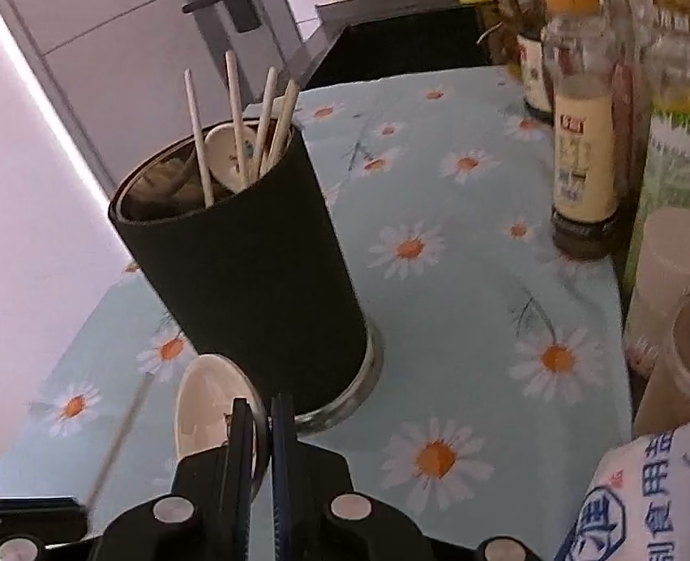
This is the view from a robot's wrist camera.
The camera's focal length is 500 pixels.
Out of the point at (462, 46) and the pale blue cloth at pixel (466, 271), closest to the camera is the pale blue cloth at pixel (466, 271).
The holder at pixel (255, 279) and the point at (578, 518) are 19.8cm apart.
Between the point at (431, 19) and the holder at pixel (255, 279), the lens is nearest to the holder at pixel (255, 279).
Looking through the camera, the point at (550, 280) is about 33.9cm away.
